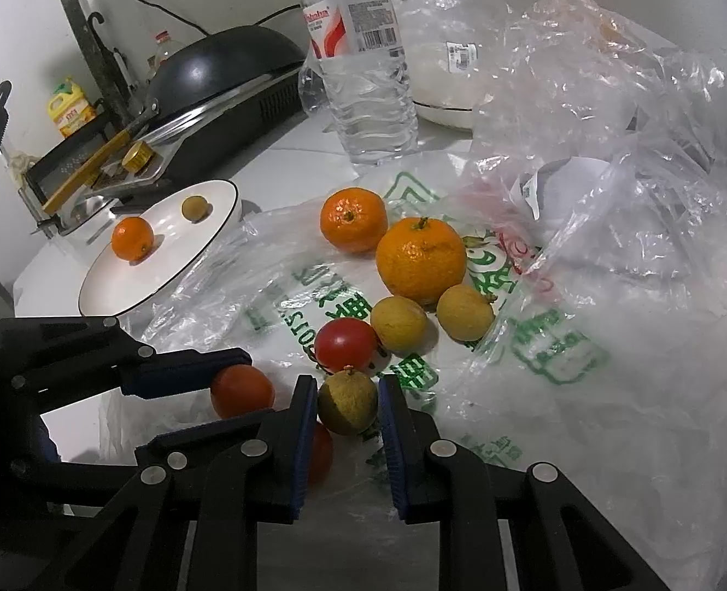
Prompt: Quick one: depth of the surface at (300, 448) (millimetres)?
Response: Approx. 80 millimetres.

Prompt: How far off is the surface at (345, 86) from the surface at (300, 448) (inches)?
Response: Approx. 9.5 inches.

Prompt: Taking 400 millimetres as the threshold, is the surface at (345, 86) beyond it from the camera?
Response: No.

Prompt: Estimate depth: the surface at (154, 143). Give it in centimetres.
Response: Approx. 35.2 centimetres.

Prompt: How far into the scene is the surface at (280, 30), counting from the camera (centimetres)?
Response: Approx. 50.6 centimetres.

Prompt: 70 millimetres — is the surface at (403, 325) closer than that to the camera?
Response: No.

